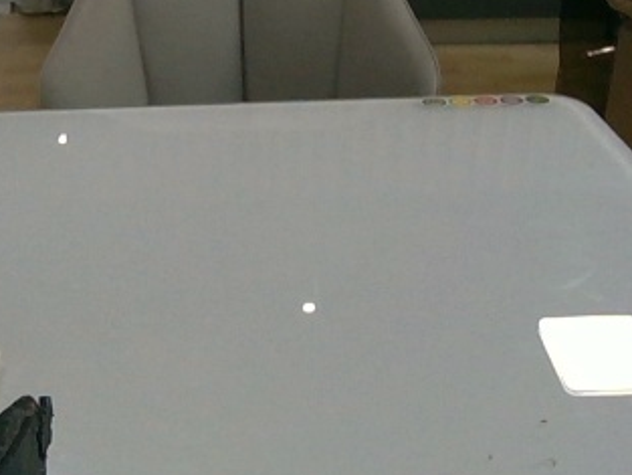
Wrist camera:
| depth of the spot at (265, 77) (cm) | 102.7 |
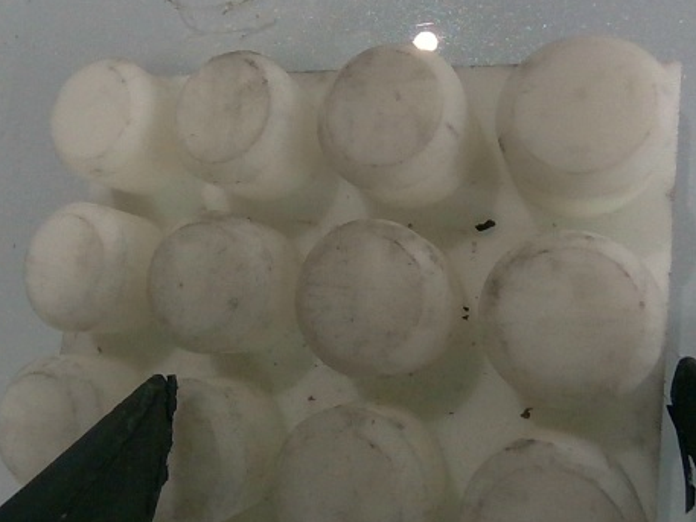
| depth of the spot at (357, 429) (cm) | 9.6 |
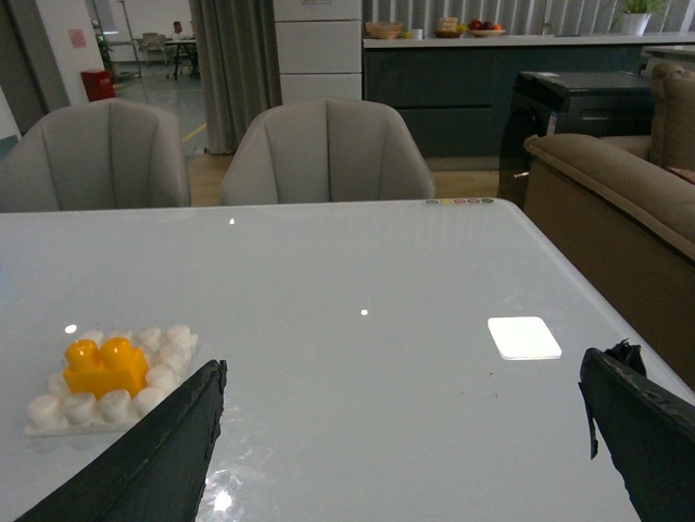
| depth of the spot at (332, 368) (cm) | 48.2 |
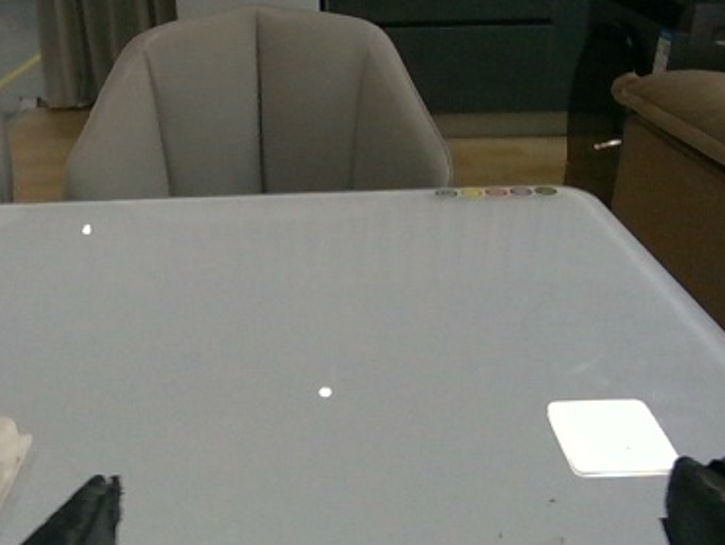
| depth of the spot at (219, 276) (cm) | 72.9 |
